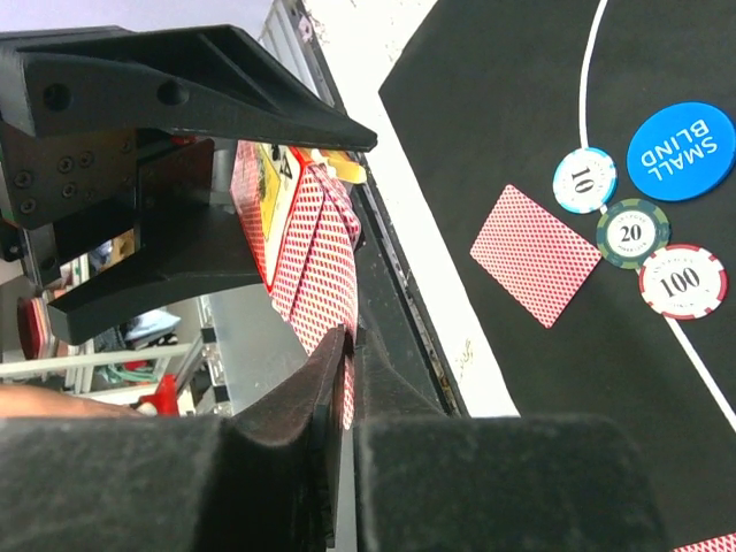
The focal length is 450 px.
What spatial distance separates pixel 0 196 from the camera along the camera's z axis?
0.141 m

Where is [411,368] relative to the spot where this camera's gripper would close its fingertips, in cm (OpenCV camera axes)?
(4.2, 6.4, 27.1)

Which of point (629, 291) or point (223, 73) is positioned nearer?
point (223, 73)

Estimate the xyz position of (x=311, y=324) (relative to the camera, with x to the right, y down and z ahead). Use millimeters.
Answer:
(-23, 17, 170)

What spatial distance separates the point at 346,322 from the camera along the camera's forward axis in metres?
0.148

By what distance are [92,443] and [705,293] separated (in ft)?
0.896

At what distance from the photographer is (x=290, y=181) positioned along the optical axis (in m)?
0.173

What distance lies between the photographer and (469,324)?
14.16 inches

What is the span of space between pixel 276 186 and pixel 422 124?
24.6 centimetres

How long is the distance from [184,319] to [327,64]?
1748 mm

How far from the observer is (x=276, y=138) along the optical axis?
16.7cm

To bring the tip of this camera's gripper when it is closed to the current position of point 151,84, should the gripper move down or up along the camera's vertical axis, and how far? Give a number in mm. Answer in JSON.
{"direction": "up", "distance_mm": 80}

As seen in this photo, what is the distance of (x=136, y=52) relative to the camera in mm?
150

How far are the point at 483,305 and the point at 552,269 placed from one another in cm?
6.5

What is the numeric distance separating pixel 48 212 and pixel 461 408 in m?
0.312

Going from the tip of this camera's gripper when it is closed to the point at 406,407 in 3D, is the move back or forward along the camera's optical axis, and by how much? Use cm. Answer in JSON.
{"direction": "back", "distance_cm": 6.6}

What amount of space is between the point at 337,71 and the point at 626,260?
0.374 metres

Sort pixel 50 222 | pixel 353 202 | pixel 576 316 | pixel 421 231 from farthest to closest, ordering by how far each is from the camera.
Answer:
pixel 353 202 > pixel 421 231 > pixel 576 316 > pixel 50 222

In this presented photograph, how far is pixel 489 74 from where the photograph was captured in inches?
13.15

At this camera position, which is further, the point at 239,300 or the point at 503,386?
the point at 239,300

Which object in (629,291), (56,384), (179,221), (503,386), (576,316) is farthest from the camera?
(56,384)

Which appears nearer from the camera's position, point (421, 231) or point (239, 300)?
point (421, 231)

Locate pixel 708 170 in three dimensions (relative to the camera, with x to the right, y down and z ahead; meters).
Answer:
(0.169, -0.054, 0.223)

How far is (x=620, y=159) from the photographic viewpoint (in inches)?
10.31

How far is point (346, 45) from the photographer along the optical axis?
48.2cm

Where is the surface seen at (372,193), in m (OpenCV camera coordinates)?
(0.000, -0.086, 0.456)

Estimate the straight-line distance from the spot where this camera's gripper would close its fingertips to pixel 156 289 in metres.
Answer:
0.096
